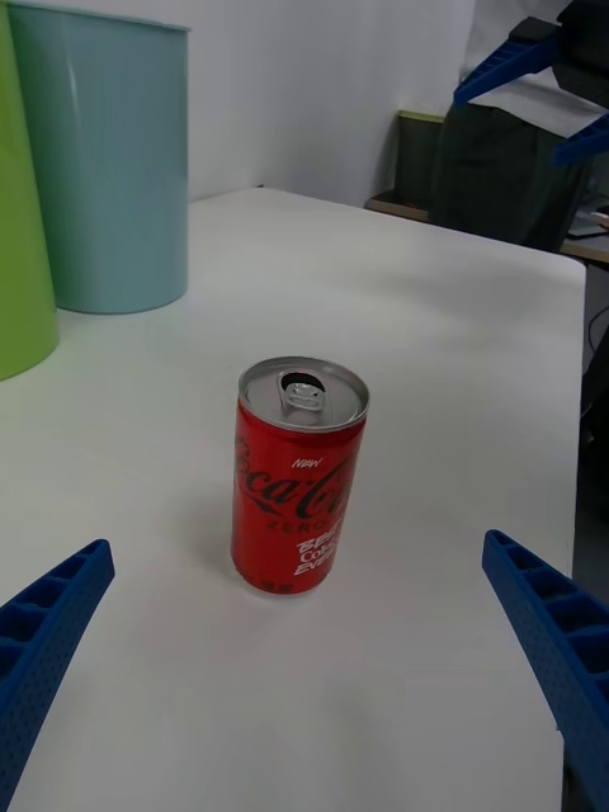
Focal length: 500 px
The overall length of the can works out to 108 mm.
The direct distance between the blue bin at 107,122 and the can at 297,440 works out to 327 mm.
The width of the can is 48 mm.
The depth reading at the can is 180 mm.
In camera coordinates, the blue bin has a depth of 368 mm.
